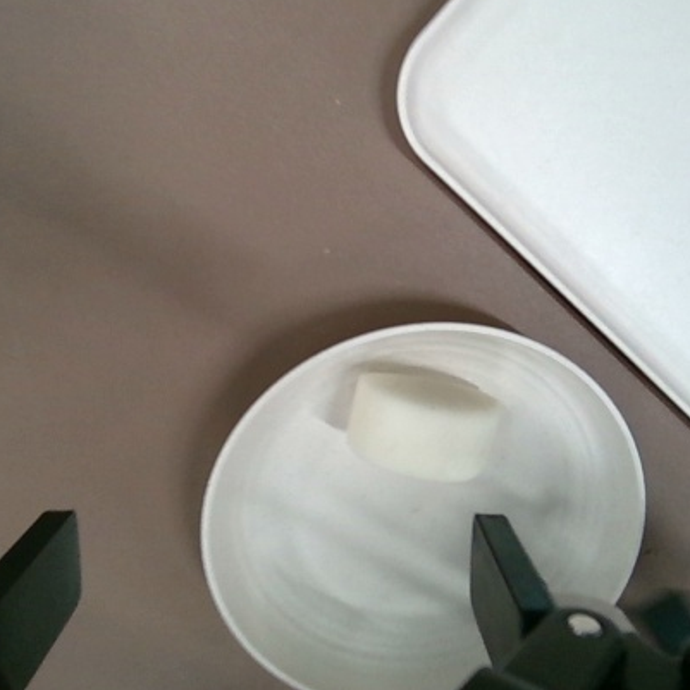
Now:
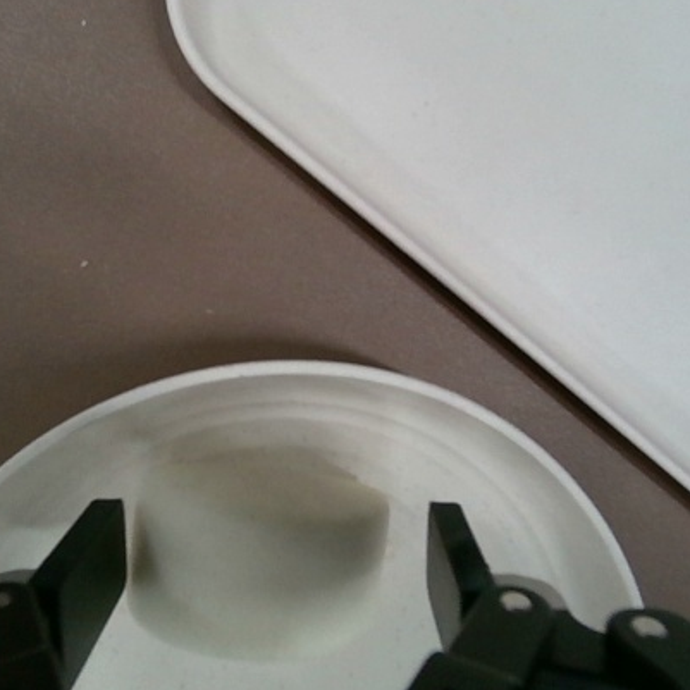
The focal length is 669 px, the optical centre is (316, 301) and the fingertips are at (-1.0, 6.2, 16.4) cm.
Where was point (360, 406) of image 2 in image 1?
[487, 348]
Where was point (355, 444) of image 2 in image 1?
[479, 368]
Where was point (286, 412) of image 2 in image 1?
[440, 347]
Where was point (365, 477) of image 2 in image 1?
[483, 387]
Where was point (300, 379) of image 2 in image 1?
[455, 332]
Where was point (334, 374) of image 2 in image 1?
[477, 331]
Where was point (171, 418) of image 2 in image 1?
[374, 348]
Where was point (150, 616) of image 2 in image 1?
[357, 449]
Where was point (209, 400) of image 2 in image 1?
[397, 339]
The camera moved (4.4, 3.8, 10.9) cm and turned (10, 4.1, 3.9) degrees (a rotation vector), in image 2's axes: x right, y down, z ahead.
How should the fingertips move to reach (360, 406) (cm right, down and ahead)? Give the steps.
In image 1: (487, 348)
Lens distortion: small
With the camera's turn undone = (487, 348) rotated by (-10, -4.1, -3.9) degrees = (447, 456)
Shift in x = 447 − 360 = 87 px
Pixels from centre = 447 − 316 = 131 px
Depth = (focal length × move right − pixels from centre × move ahead) / shift = (669 × 4.4 − 131 × 10.9) / 87 = (2943.6 − 1427.9) / 87 = 1515.7 / 87 = 17.4 cm
Right of the camera = (x − centre x) × depth / focal length = (360 − 316) × 17.4 / 669 = 1.1 cm
Down from the camera = (y − centre y) × depth / focal length = (406 − 301) × 17.4 / 669 = 2.7 cm
Offset = (right, down, depth) − fingertips = (1.1, 2.7, 17.4) − (-1.0, 6.2, 16.4) = (2.1, -3.5, 1.0) cm
Is that point where the fingertips would close? no
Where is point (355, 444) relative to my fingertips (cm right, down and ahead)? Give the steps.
In image 1: (479, 368)
Lens distortion: small
With the camera's turn undone = (479, 368) rotated by (-10, -4.1, -3.9) degrees = (442, 477)
Shift in x = 442 − 355 = 87 px
Pixels from centre = 442 − 316 = 126 px
Depth = (focal length × move right − pixels from centre × move ahead) / shift = (669 × 4.4 − 126 × 10.9) / 87 = (2943.6 − 1373.4) / 87 = 1570.2 / 87 = 18.0 cm
Right of the camera = (x − centre x) × depth / focal length = (355 − 316) × 18.0 / 669 = 1.0 cm
Down from the camera = (y − centre y) × depth / focal length = (444 − 301) × 18.0 / 669 = 3.8 cm
Offset = (right, down, depth) − fingertips = (1.0, 3.8, 18.0) − (-1.0, 6.2, 16.4) = (2.0, -2.4, 1.6) cm
Is that point where the fingertips would close? no
